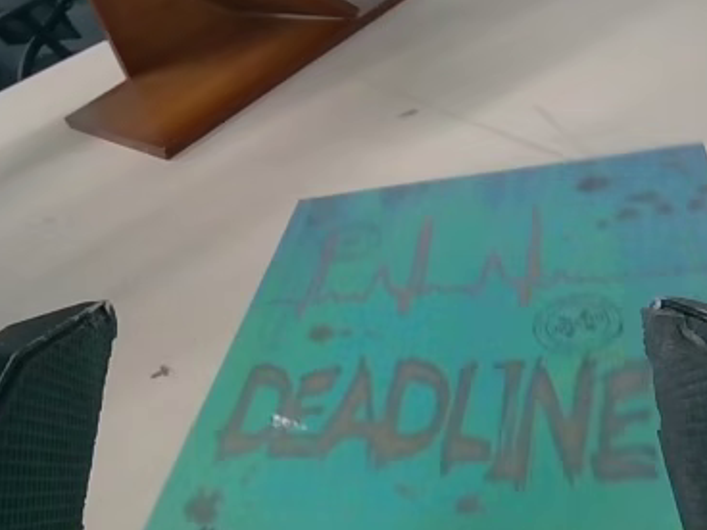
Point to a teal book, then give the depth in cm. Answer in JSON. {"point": [473, 419], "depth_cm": 21}
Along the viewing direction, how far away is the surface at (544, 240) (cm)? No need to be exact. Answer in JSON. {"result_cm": 25}
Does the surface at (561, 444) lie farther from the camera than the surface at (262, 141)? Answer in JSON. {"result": false}
